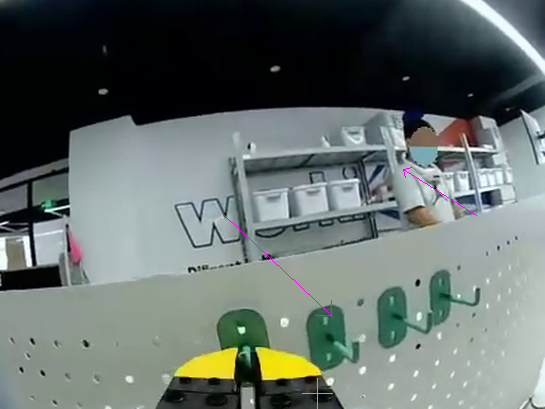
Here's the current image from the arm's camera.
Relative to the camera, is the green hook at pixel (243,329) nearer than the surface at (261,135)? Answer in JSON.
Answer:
{"result": true}
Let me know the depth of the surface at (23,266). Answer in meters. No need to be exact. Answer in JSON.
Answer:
{"result_m": 2.4}
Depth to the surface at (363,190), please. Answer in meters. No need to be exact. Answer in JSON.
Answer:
{"result_m": 3.1}
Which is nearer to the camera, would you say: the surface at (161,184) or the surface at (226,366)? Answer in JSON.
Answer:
{"result": "surface at (226,366)"}
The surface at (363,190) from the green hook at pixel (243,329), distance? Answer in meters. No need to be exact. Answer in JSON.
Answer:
{"result_m": 3.2}
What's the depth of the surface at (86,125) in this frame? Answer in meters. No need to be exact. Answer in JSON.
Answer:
{"result_m": 2.4}
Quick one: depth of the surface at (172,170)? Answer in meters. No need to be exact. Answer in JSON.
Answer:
{"result_m": 2.6}
